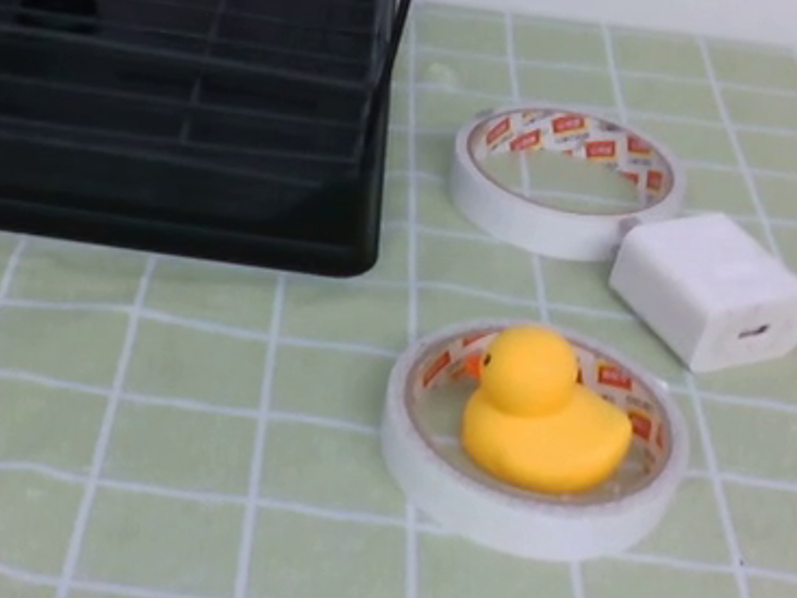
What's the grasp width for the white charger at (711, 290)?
6.8 centimetres
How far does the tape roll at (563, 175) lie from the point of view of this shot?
56.3 centimetres
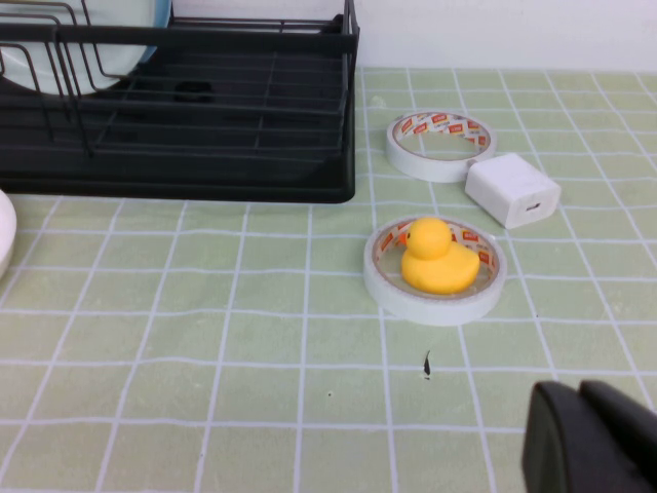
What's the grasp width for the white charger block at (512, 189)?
6.5 centimetres
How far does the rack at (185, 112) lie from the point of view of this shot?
52.8 centimetres
